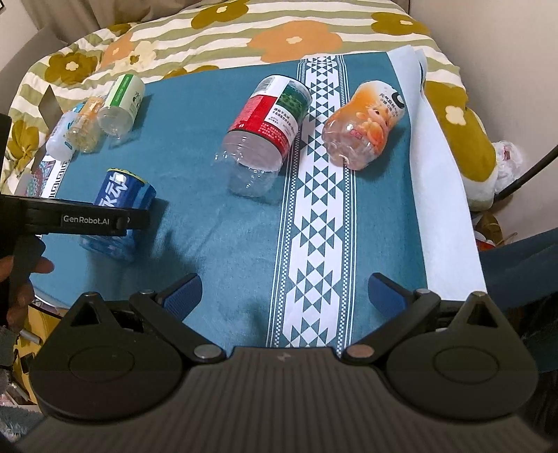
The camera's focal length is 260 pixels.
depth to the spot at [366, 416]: 1.4 inches.
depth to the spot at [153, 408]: 1.4 inches.
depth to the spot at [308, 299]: 8.4 inches.
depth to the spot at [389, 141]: 10.3 inches.
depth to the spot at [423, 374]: 1.7 inches.
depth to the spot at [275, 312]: 8.3 inches.
